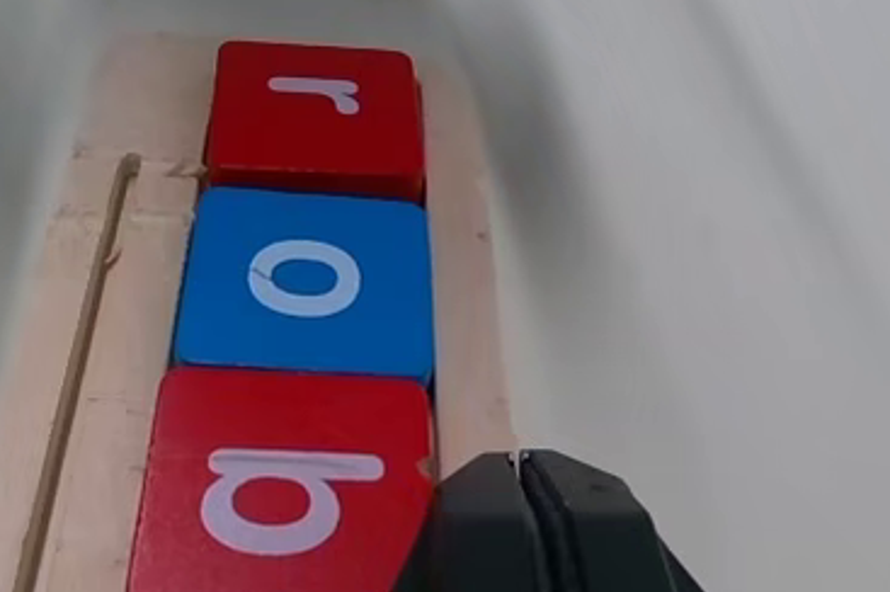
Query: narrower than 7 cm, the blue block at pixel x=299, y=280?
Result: yes
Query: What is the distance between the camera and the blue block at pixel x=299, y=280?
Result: Estimated at 0.122 m.
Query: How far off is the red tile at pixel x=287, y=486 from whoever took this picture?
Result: It's roughly 0.103 m from the lens.
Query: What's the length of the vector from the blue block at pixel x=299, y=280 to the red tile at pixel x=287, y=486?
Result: My estimate is 0.031 m.
